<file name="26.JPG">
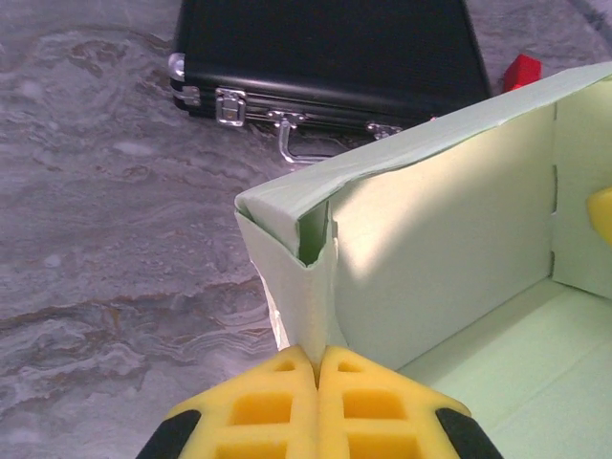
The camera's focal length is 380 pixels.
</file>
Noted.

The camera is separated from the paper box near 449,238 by 15.2cm.
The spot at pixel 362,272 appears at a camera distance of 13.7cm.
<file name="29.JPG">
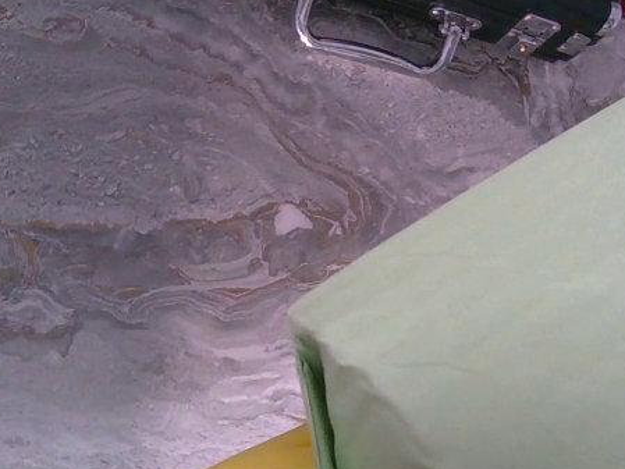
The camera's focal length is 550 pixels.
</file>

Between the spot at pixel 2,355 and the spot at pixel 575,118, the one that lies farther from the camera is the spot at pixel 575,118.
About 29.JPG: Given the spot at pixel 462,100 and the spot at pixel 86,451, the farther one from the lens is the spot at pixel 462,100.
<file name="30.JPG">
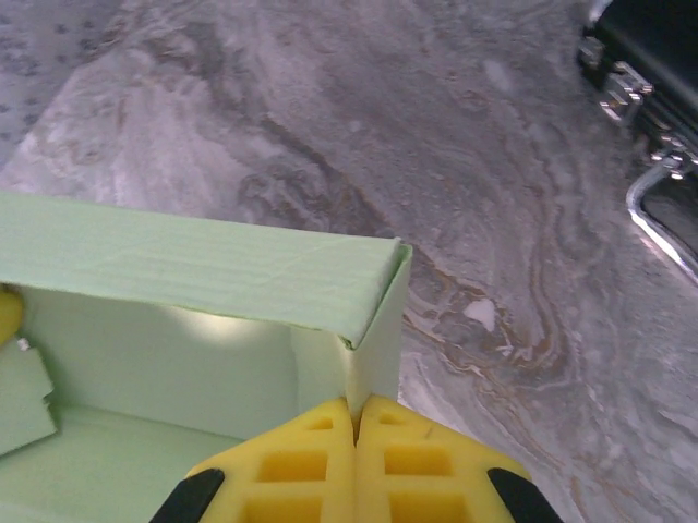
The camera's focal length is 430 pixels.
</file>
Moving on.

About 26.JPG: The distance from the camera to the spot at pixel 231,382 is 7.3cm.
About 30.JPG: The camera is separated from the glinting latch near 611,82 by 25.0cm.
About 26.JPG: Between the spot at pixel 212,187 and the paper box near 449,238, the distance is 23.0cm.
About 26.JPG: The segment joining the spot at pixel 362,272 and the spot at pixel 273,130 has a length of 26.1cm.
